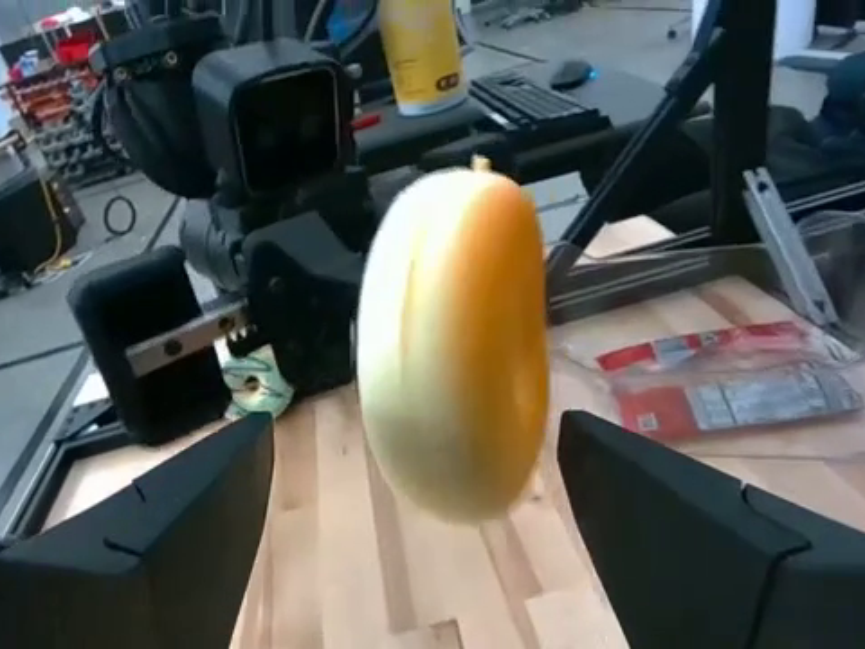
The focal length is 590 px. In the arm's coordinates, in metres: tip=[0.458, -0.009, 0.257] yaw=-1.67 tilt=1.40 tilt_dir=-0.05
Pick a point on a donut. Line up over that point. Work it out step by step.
Donut: at (456, 343)
Going straight down, the gripper lands at: (435, 478)
Gap right in the image ≈ 0.010 m
Gap up in the image ≈ 0.010 m
Image right, in the arm's axes = (cos(yaw), sin(yaw)) = (cos(-1.67), sin(-1.67)) = (-0.099, -0.995)
Image up, in the arm's axes = (-sin(yaw), cos(yaw)) = (0.995, -0.099)
Move = gap right × image right + gap up × image up = 0.010 × (-0.099, -0.995) + 0.010 × (0.995, -0.099) = (0.009, -0.011) m
New position = tip + move = (0.458, -0.009) + (0.009, -0.011) = (0.467, -0.020) m
Distance to move = √(0.009² + (-0.011)²) = 0.014 m
Lined up already (within 0.02 m)? 0.014 < 0.02, so yes
